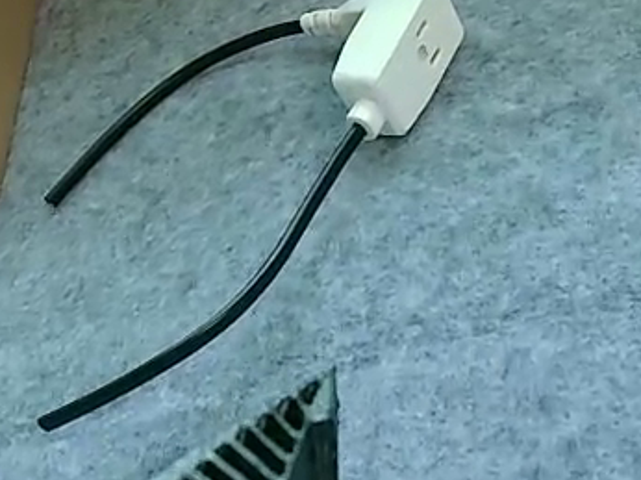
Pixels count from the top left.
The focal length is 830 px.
Question: Along the viewing direction, how far away is the spot at pixel (310, 243) (inches)? No need to be exact. Leave out the unit.
Answer: 12

Question: From the camera, how far is the spot at pixel (382, 304) (inches)? No need to be exact. Leave out the unit.
Answer: 11

Question: What's the z-distance of the spot at pixel (358, 252) from the camera (inches)? No need to be exact. Leave out the unit.
Answer: 12

Question: Find the distance between the spot at pixel (451, 102) and the camera. [inches] No need to be exact. Leave out the unit.
Answer: 13

Question: What distance is there between the spot at pixel (358, 252) and the spot at pixel (162, 290) (inches)? No need to be exact. Leave out the unit.
Answer: 3

Question: Now find how far the spot at pixel (310, 243) is from the spot at pixel (506, 312). [inches] No need to be exact. Leave out the unit.
Answer: 3

Question: From the camera's point of view, which is nearer: the spot at pixel (162, 290) or the spot at pixel (506, 312)?
Answer: spot at pixel (506, 312)

Question: How far from the camera would you say the spot at pixel (58, 343) is (inches)? No need to be exact. Leave out the unit.
Answer: 13

